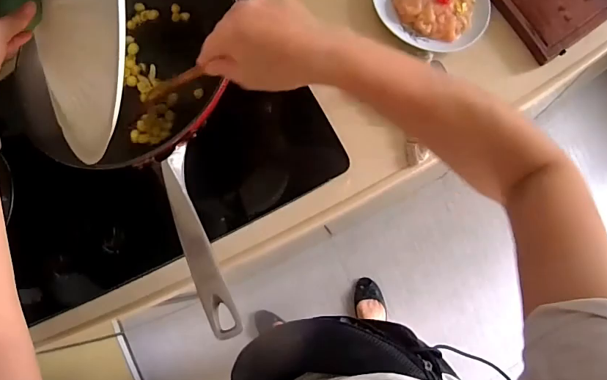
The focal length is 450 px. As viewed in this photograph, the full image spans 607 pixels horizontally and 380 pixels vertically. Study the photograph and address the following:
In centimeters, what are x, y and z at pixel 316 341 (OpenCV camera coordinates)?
(2.0, 16.7, 48.8)

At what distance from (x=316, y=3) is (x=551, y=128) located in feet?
3.16

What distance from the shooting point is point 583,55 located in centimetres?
55.7

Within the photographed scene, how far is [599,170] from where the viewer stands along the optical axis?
1.31 meters

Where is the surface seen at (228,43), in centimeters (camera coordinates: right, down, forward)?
(-5.3, -11.0, 32.5)

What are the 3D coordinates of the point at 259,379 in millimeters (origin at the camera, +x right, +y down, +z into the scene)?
(-42, 220, 493)

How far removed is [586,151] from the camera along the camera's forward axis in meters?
1.26

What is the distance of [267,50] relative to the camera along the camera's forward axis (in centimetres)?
30.8

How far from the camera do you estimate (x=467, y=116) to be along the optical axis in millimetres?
296

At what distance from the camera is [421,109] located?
0.30 meters

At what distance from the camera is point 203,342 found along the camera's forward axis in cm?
121.7

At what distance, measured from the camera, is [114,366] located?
113.5 centimetres

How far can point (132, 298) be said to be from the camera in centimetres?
60.8
